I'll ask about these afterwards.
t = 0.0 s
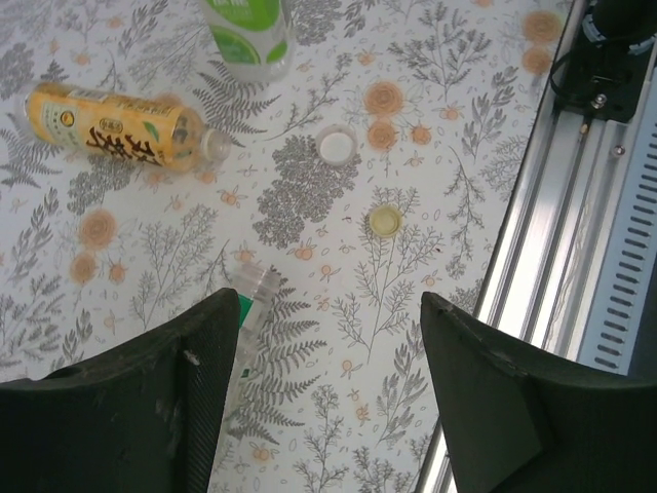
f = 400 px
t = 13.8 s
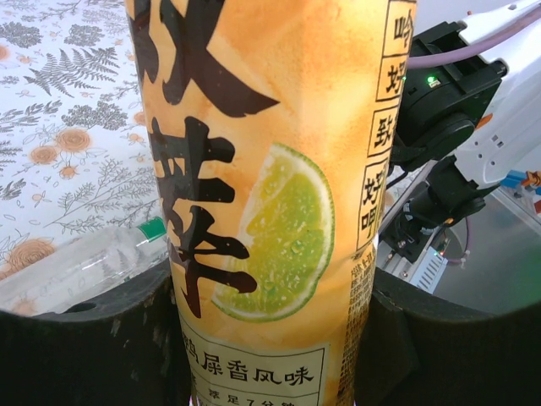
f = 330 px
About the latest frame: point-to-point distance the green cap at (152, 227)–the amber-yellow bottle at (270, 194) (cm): 32.8
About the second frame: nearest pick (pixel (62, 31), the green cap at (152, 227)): green cap at (152, 227)
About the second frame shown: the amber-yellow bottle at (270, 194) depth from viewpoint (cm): 5.9
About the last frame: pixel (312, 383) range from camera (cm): 8.0
